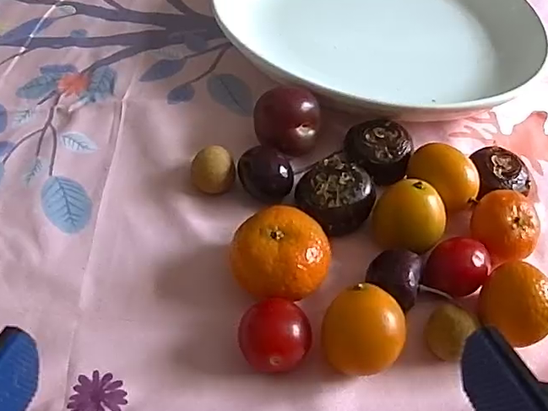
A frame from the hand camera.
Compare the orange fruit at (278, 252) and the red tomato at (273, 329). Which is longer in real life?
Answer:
The orange fruit
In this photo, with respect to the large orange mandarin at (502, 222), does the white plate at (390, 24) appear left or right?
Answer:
Left
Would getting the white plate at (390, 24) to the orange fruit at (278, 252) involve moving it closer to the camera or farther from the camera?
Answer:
Closer
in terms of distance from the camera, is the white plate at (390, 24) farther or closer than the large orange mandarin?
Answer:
Farther
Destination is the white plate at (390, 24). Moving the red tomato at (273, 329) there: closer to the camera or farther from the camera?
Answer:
Farther
